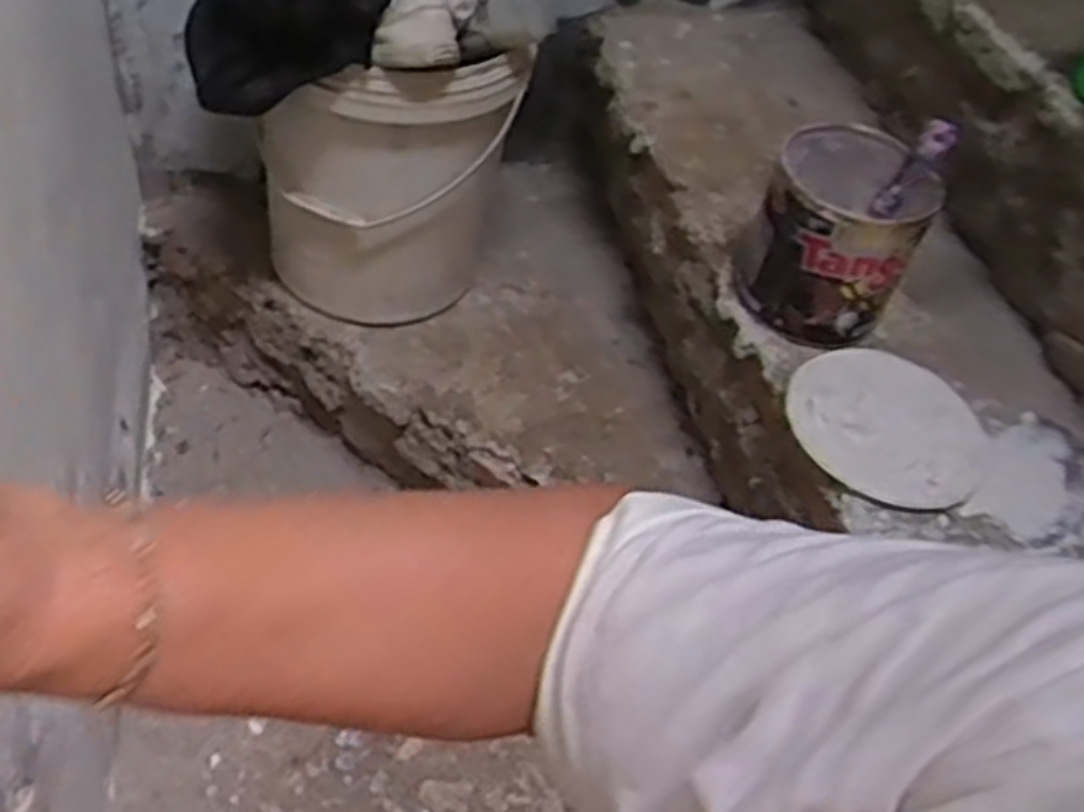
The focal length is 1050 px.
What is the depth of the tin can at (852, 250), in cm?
102.1
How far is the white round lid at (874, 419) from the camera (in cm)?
93.6
